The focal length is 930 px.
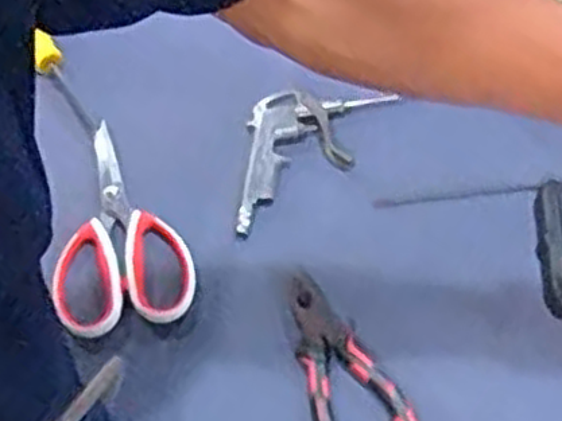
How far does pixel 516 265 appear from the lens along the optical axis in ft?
2.206

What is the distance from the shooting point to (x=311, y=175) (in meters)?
0.729

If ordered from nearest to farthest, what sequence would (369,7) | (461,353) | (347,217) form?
(369,7), (461,353), (347,217)

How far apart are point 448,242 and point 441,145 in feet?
0.295

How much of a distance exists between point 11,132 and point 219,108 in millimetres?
461

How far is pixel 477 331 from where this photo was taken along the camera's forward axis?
25.51 inches

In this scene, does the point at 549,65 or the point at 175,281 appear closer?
the point at 549,65

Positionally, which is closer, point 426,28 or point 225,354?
point 426,28

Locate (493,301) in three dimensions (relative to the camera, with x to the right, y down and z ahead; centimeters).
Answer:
(15.2, 6.5, 66.1)

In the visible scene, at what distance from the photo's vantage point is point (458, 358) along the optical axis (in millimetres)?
634

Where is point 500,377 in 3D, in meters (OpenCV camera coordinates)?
(0.149, 0.113, 0.624)

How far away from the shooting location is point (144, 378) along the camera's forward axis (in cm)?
63.1

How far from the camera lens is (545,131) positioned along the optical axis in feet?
2.369

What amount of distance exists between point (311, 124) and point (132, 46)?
0.177 meters

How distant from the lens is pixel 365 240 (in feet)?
2.285

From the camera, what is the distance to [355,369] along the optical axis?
0.627 metres

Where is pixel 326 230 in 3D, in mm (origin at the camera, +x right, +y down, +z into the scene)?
(35, 15, 701)

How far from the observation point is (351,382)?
62.2 centimetres

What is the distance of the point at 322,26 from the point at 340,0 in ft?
0.045

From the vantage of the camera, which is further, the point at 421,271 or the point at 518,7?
the point at 421,271

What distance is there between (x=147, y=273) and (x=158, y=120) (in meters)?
0.147

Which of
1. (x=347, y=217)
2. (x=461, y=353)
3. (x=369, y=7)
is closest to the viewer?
(x=369, y=7)

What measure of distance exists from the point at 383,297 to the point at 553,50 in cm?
26.9
